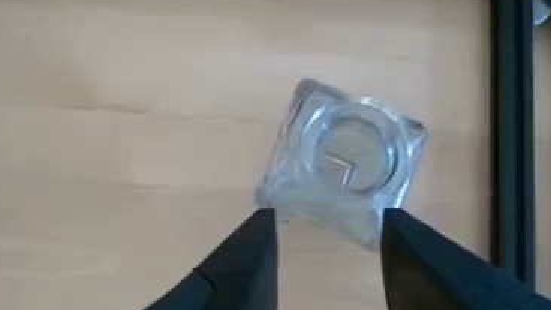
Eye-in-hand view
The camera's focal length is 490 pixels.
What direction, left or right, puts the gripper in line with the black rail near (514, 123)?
Right

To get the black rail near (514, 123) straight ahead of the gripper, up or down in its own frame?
Down

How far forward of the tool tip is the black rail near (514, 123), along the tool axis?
0.202 meters

